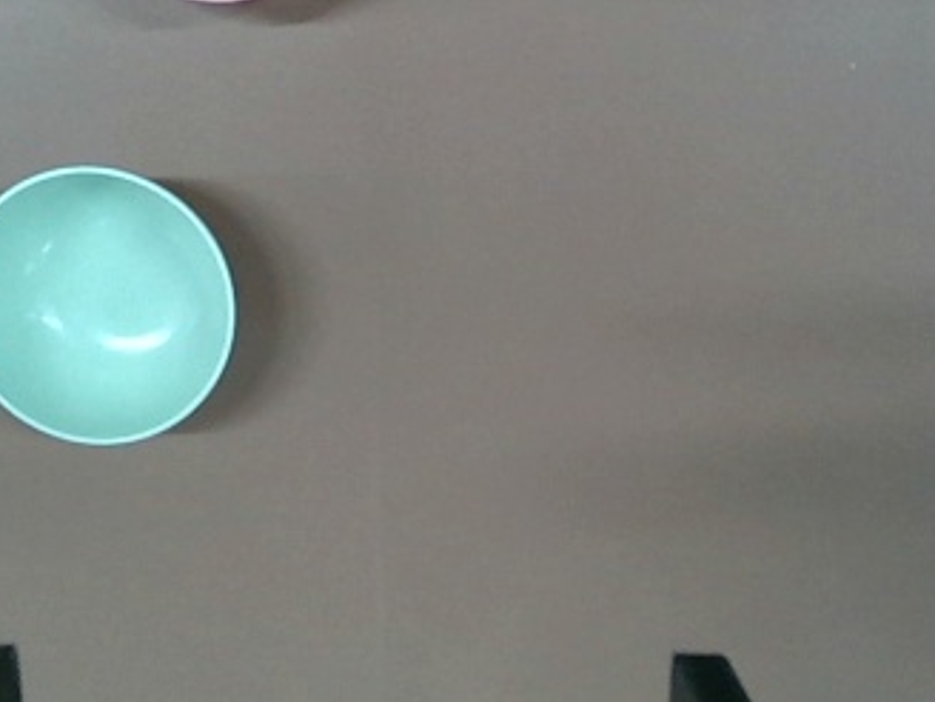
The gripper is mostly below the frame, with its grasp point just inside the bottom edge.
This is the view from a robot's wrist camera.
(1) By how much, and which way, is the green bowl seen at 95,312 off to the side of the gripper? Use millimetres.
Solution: left 160 mm
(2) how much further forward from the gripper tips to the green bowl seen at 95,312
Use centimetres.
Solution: 41.8 cm
